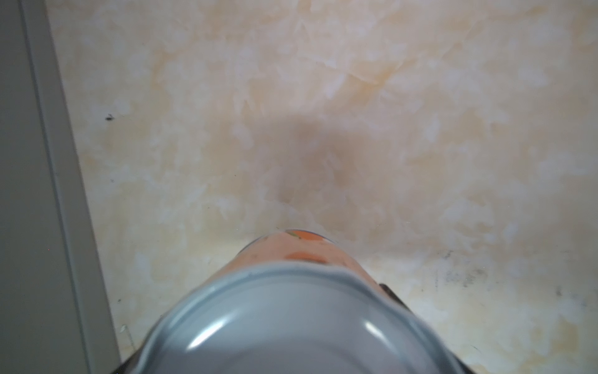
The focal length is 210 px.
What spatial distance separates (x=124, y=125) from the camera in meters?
0.203

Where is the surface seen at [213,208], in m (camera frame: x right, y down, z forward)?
(-0.066, 0.025, 0.179)

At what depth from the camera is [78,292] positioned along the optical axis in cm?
16.6

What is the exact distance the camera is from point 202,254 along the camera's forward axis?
17.5 cm

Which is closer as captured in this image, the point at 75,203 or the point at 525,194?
the point at 525,194

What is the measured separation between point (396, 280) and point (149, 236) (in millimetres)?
204

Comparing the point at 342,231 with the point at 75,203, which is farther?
the point at 75,203

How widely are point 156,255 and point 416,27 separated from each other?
28.5 centimetres

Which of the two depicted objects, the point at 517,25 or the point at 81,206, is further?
the point at 81,206

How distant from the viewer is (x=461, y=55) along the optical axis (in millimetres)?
166

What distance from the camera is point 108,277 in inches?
7.26

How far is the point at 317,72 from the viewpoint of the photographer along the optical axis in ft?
0.596

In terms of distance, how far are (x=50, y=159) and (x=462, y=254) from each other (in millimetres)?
341

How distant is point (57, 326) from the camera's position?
0.487ft

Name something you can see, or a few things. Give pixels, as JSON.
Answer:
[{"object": "peach-labelled can", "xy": [301, 256]}]

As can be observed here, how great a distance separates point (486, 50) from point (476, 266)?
0.504 feet

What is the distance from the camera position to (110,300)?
181 mm

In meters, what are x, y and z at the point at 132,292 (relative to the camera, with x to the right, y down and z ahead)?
(-0.135, 0.093, 0.179)
